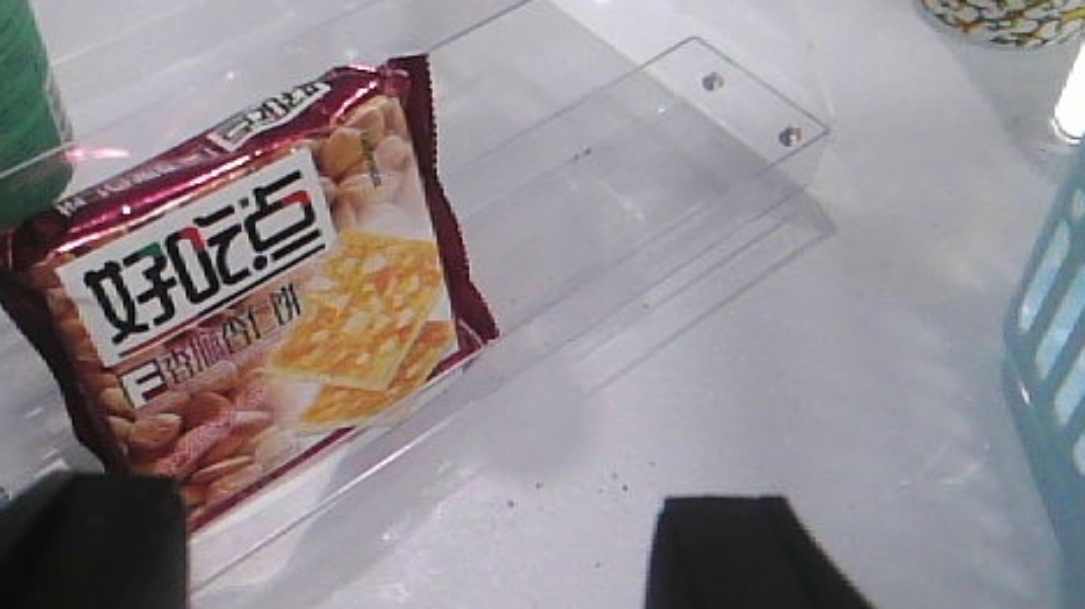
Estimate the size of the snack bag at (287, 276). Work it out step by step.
Actual size ≈ 13.4 cm
Opposite edges: (68, 399), (442, 191)
Size in pixels = √((442 - 68)² + (399 - 191)²) = 428 px
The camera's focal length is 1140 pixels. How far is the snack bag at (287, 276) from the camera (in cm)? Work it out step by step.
Depth = focal length · actual size / size in pixels = 1140 · 13.4 / 428 = 35.7 cm
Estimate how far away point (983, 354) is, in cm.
43.8
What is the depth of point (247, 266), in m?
0.338
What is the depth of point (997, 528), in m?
0.392
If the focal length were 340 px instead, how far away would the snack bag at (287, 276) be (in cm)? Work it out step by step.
Depth = focal length · actual size / size in pixels = 340 · 13.4 / 428 = 10.6 cm
